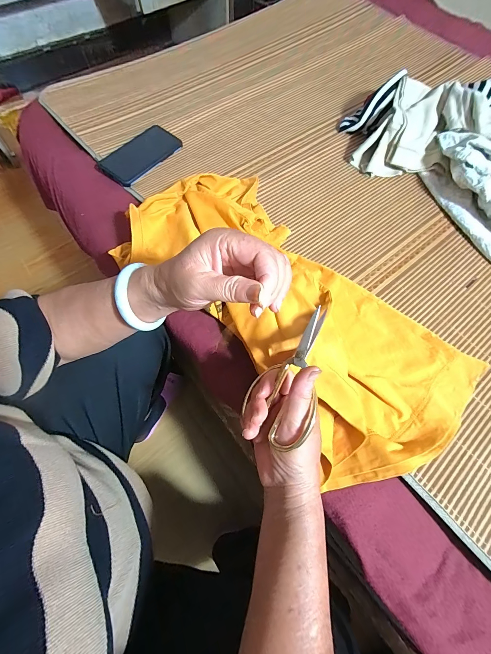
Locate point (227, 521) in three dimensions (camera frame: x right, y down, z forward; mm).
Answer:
(-40, 448, 636)

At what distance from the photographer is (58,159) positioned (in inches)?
21.96

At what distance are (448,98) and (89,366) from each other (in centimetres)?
78.4

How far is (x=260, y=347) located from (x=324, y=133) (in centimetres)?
52.5

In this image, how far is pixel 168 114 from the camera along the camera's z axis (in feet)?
2.00

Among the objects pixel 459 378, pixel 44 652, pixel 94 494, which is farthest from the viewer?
pixel 459 378

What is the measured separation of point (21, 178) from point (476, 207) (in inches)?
60.60

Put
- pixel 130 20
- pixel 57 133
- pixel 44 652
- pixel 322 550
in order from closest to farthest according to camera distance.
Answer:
pixel 44 652, pixel 322 550, pixel 57 133, pixel 130 20

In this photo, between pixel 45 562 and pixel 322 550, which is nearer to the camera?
pixel 45 562

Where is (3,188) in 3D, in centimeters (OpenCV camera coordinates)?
(-98.4, -56.2, 112.7)

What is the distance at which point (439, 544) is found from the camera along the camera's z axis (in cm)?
30.3

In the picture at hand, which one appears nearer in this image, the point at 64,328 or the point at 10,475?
the point at 10,475

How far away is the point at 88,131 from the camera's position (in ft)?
1.90

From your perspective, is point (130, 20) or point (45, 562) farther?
point (130, 20)

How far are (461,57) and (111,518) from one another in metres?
1.22

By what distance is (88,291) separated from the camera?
31.0 centimetres

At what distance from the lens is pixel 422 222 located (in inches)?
19.72

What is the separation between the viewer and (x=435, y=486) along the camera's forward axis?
0.31 metres

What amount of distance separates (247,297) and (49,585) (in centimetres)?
24.9

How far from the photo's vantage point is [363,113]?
56.7cm

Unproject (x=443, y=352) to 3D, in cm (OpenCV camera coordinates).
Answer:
(27.0, 3.5, 37.6)

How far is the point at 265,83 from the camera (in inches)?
26.30

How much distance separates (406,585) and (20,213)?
149.0 cm
